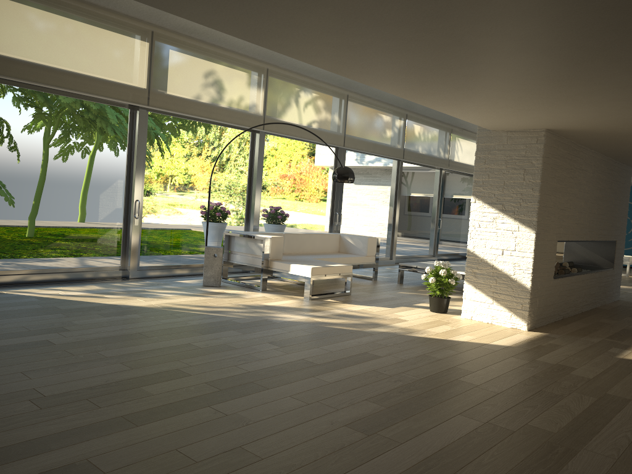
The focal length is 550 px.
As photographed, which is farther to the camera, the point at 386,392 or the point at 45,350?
the point at 45,350

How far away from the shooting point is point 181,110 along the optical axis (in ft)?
22.5

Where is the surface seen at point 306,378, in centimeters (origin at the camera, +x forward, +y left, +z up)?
(337, 6, -91)

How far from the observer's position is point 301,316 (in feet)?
17.1

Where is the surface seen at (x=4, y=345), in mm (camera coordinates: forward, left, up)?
(3580, 2037, -759)

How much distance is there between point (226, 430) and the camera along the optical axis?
2525 mm

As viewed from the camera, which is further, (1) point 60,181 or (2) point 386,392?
(1) point 60,181

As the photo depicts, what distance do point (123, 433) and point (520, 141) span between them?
447cm

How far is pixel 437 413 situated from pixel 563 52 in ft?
6.61

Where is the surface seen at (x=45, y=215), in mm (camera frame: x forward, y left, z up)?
(5960, 2941, 155)

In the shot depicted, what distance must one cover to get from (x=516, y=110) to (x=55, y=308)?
4251mm

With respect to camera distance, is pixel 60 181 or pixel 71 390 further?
pixel 60 181

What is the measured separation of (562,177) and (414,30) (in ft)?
12.2

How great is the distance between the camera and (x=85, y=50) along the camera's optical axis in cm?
588

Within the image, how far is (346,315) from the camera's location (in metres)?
5.45

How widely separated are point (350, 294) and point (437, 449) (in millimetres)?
4220

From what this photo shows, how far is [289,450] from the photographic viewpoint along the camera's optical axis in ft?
7.76

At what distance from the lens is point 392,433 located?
2628mm

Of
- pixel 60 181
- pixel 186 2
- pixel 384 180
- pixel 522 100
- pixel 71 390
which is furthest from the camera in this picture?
pixel 384 180

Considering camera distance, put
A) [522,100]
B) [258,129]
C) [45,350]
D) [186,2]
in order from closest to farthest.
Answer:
[186,2]
[45,350]
[522,100]
[258,129]

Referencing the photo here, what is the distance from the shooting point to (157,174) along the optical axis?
6843mm

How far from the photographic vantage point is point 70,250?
20.3 feet

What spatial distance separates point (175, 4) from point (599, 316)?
5957 mm
